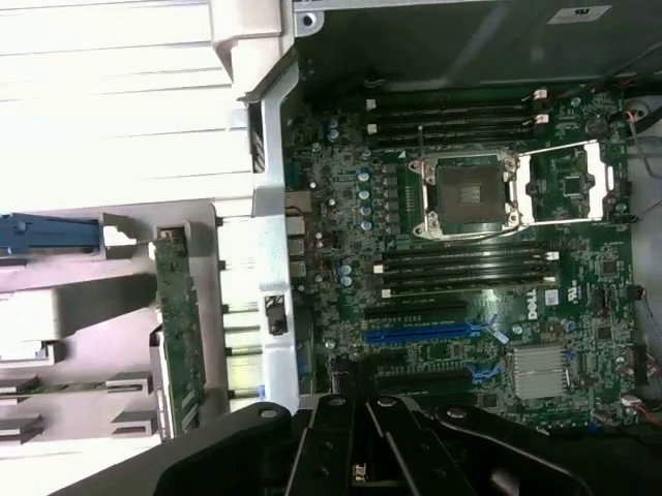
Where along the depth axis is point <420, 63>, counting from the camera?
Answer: 30.1 centimeters
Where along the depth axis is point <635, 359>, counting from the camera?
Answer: 35.5 centimeters
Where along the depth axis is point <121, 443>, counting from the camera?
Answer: 36.9 centimeters
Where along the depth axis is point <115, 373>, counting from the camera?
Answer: 36.1 centimeters
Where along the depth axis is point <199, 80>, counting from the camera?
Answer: 36.2 centimeters
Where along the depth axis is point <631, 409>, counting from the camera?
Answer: 35.6 centimeters
